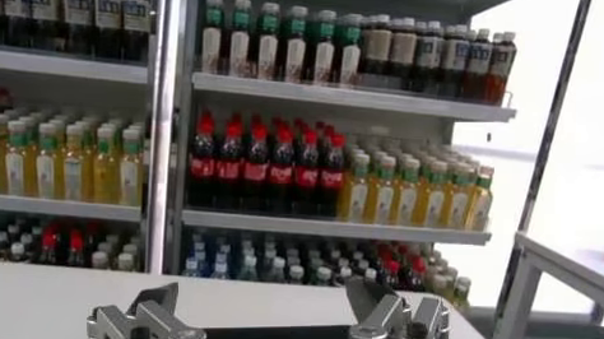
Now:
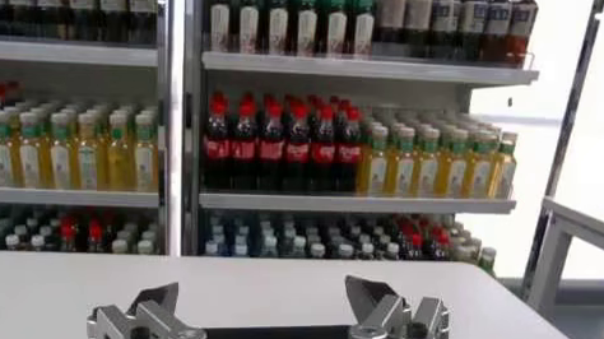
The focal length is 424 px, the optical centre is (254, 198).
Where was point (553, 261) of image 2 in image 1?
[523, 295]
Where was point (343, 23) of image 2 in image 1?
[330, 53]
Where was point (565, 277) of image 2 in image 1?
[536, 309]
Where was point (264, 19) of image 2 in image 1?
[254, 45]
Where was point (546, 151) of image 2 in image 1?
[520, 186]
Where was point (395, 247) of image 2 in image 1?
[373, 273]
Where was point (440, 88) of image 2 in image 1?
[422, 120]
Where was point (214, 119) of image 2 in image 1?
[201, 137]
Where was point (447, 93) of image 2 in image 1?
[430, 125]
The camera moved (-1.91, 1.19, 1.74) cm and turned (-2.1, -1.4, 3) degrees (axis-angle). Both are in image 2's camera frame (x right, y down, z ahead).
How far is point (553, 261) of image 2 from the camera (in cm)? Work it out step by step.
Match in image 1: (523, 295)
Lens distortion: small
Corrected for the turn = (523, 295) rotated by (2.1, 1.4, -3) degrees = (540, 266)
Parallax in x = 540 - 553 = -13 px
Pixels from centre = 540 - 254 = 286 px
Depth = (focal length * move right - pixels from centre * move ahead) / parallax = (424 * (-1.91) - 286 * 1.74) / (-13) = (-809.84 - 497.64) / (-13) = -1307.48 / (-13) = 100.6 cm
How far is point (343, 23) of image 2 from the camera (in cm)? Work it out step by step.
Match in image 1: (330, 53)
Lens distortion: small
Corrected for the turn = (330, 53) rotated by (2.1, 1.4, -3) degrees = (334, 31)
Parallax in x = 334 - 343 = -9 px, too small to triangulate
Estimated depth ≈ 105.7 cm
